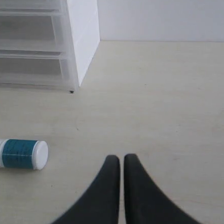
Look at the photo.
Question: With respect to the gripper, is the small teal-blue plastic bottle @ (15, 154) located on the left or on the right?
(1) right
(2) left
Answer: 2

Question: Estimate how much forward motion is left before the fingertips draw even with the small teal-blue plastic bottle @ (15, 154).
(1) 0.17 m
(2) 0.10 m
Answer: 1

